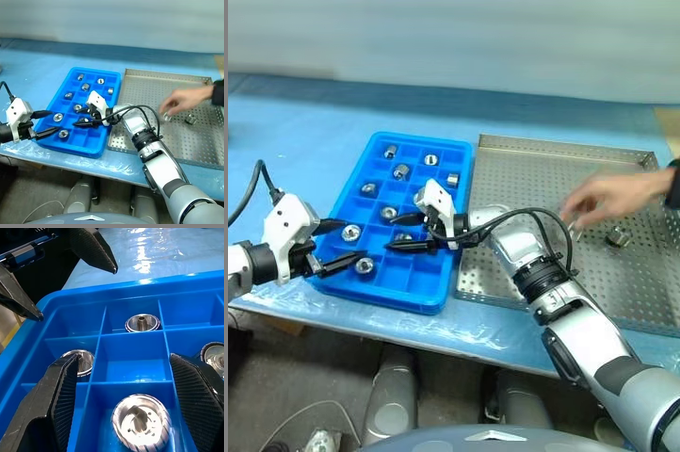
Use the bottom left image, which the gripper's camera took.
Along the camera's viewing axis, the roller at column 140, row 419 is 0.123 m out.
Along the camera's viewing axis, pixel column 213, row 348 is 0.143 m out.
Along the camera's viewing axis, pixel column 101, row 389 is 0.135 m out.
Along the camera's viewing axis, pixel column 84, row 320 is 0.205 m out.
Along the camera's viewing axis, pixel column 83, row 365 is 0.160 m out.
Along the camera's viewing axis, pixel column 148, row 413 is 0.125 m out.
